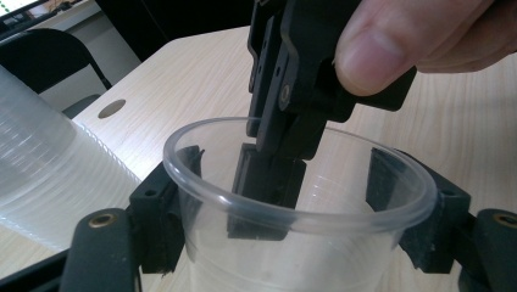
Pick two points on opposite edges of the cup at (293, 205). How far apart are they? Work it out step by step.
Real span ≈ 6.4 cm
Opposite edges: (181, 205), (433, 205)
Apparent span = 433 − 181 = 252 px
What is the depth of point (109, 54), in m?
1.38
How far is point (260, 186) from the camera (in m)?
0.10
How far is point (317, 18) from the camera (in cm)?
7.5
